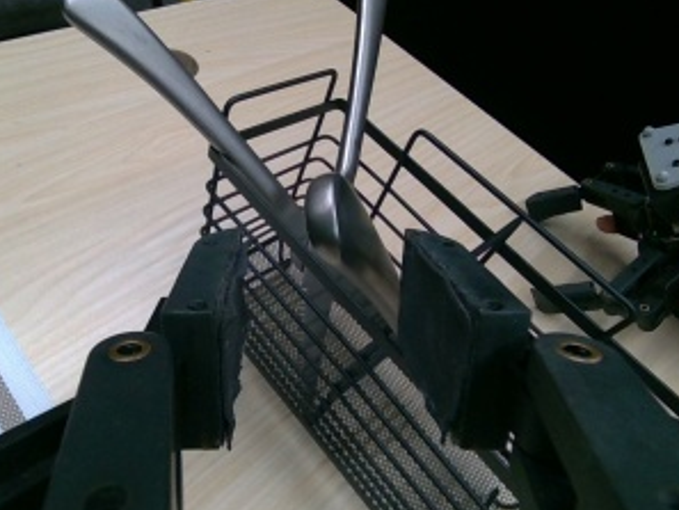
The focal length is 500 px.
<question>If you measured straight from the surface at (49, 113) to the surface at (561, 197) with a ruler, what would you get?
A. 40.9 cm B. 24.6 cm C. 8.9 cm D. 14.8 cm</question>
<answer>A. 40.9 cm</answer>
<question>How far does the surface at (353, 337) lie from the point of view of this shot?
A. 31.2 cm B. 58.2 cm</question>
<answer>A. 31.2 cm</answer>
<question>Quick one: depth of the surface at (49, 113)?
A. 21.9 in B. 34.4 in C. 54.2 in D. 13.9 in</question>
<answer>D. 13.9 in</answer>
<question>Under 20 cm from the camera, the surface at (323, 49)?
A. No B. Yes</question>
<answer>A. No</answer>
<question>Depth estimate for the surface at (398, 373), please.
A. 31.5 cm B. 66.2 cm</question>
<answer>A. 31.5 cm</answer>
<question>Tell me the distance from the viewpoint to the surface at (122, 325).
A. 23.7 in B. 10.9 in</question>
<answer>B. 10.9 in</answer>
